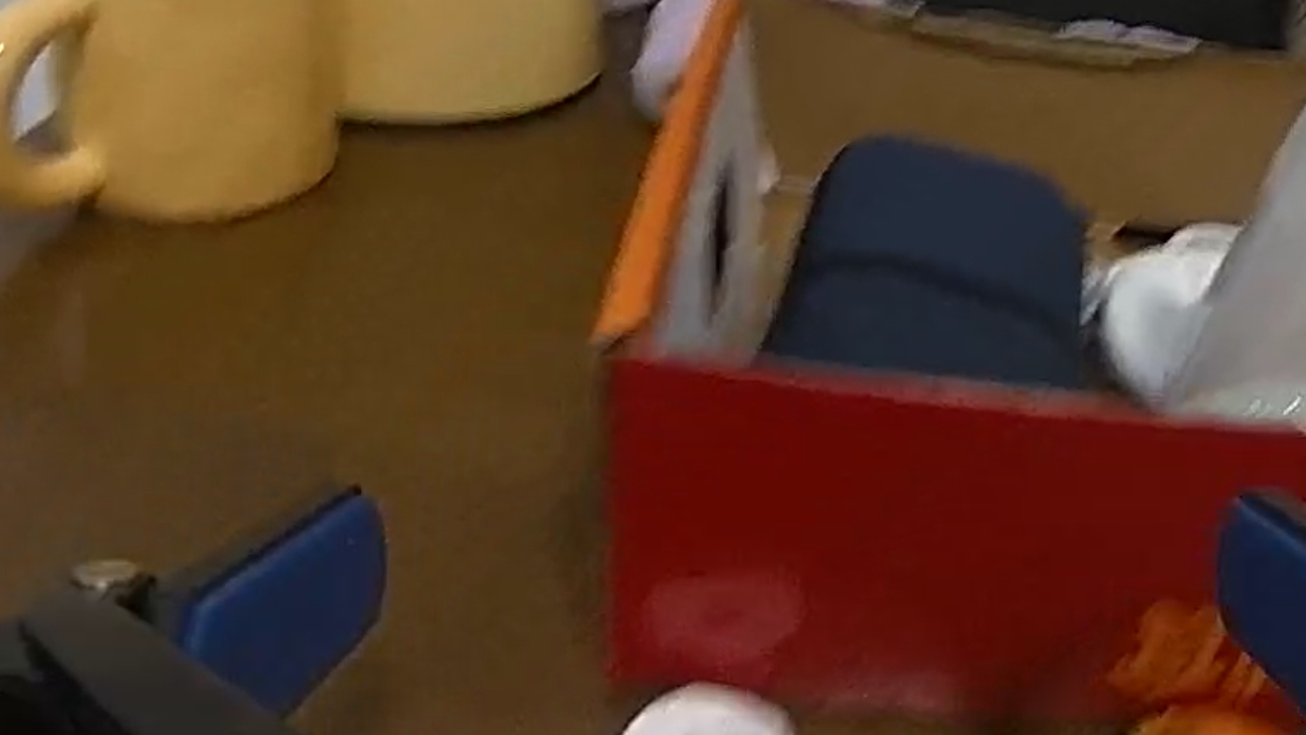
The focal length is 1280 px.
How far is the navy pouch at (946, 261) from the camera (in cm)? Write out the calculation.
Real span ≈ 6.8 cm
Edge pixels: (797, 246), (1085, 275)
Span in the image = √((1085 − 797)² + (275 − 246)²) = 289 px
Depth = focal length × real span / span in the image = 1280 × 6.8 / 289 = 30.1 cm
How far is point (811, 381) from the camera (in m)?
0.176
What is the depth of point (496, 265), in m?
0.346
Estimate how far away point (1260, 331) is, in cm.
24.6
